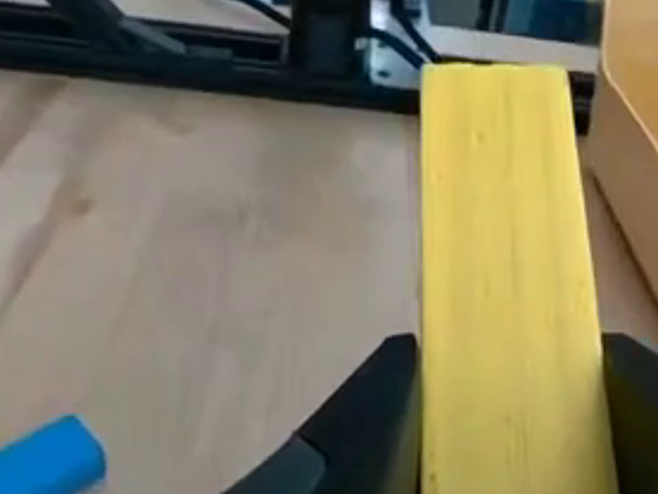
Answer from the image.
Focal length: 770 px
[INFO] which farther the spot at column 288, row 157 vs the spot at column 440, row 326: the spot at column 288, row 157
[INFO] which farther the spot at column 262, row 67 vs the spot at column 217, row 267: the spot at column 262, row 67
[INFO] which farther the spot at column 526, row 176 vs the spot at column 338, row 117: the spot at column 338, row 117
[INFO] the spot at column 547, row 203 range from camera: 11.0 cm
